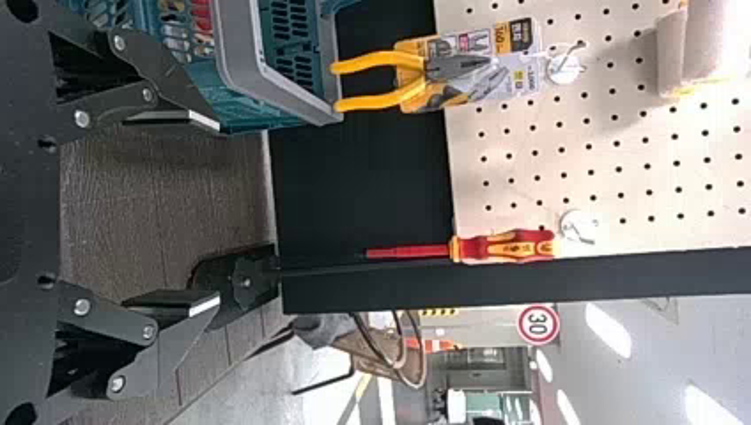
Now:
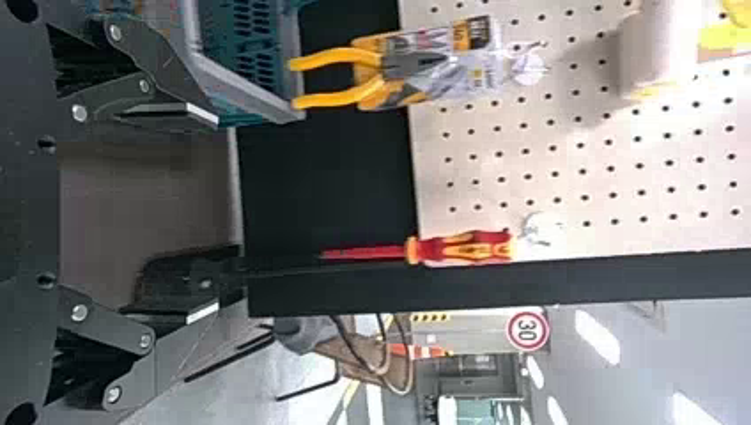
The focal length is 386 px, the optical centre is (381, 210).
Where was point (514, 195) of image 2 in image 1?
[550, 193]
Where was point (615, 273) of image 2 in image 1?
[649, 269]
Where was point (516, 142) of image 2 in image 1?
[552, 141]
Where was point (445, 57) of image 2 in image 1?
[488, 59]
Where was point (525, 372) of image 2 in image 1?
[534, 365]
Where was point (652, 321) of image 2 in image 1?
[665, 314]
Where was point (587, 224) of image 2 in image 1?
[623, 221]
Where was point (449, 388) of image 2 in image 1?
[456, 381]
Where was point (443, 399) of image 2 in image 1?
[452, 392]
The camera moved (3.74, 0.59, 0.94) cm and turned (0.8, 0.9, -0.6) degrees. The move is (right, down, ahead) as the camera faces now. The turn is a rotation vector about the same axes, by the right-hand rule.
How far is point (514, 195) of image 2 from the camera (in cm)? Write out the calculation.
Match in image 1: (550, 193)
Lens distortion: small
Corrected for the turn = (550, 193) rotated by (-0.8, -0.9, 0.6) degrees = (543, 200)
Disparity in x = 543 − 514 = 29 px
Pixels from centre = 543 − 381 = 162 px
Depth = (focal length × move right − pixels from centre × move ahead) ÷ disparity = (386 × 3.74 − 162 × 0.94) ÷ 29 = (1443.64 − 152.28) ÷ 29 = 1291.36 ÷ 29 = 44.5 cm
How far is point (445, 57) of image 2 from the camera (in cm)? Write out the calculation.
Match in image 1: (488, 59)
Lens distortion: small
Corrected for the turn = (488, 59) rotated by (-0.8, -0.9, 0.6) degrees = (482, 67)
Disparity in x = 482 − 445 = 37 px
Pixels from centre = 482 − 381 = 101 px
Depth = (focal length × move right − pixels from centre × move ahead) ÷ disparity = (386 × 3.74 − 101 × 0.94) ÷ 37 = (1443.64 − 94.94) ÷ 37 = 1348.7 ÷ 37 = 36.5 cm
